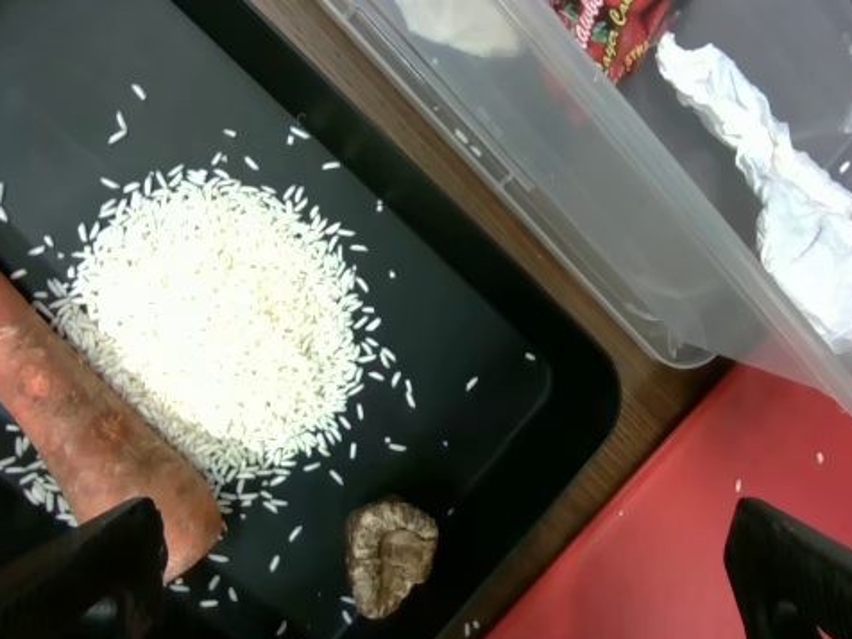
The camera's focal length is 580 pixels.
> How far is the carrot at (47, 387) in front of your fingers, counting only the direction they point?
Looks like 8.4cm.
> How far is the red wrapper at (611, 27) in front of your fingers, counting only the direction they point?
Looks like 16.9cm.
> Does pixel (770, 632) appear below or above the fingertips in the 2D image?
Pixel (770, 632) appears below the fingertips in the 2D image.
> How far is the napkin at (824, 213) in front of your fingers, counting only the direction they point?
Looks like 12.5cm.
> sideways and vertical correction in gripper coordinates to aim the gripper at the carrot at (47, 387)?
You'd move 12.7cm left and 2.6cm down.
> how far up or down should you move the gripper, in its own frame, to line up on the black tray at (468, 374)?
Go 5.1cm down.
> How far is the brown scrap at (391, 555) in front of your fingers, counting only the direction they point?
Looks like 8.5cm.
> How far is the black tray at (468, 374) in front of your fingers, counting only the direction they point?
Looks like 13.3cm.
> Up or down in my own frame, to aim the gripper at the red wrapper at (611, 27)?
Go up.
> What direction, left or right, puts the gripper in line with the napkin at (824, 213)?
Right, judging by the image.
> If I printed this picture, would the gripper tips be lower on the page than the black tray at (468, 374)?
Yes.
